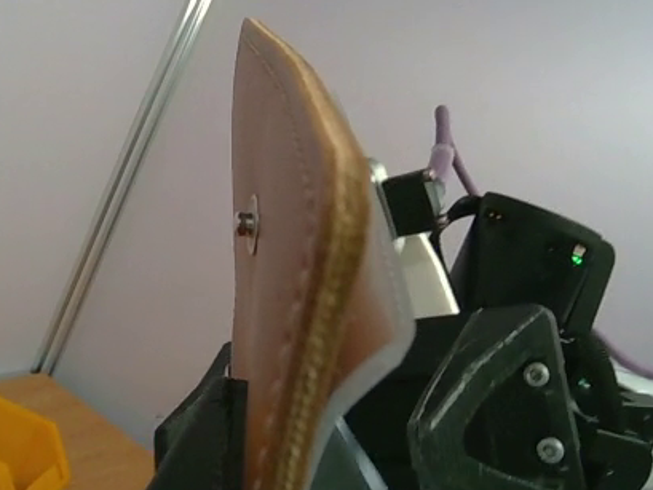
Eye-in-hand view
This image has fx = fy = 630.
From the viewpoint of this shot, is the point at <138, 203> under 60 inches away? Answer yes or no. yes
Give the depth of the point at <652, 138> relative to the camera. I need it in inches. around 30.2 inches
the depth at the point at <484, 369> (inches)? around 6.9 inches
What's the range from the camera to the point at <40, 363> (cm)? around 99.5 centimetres
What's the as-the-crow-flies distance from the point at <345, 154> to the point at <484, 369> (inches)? around 4.9 inches
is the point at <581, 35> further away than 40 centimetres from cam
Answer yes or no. yes
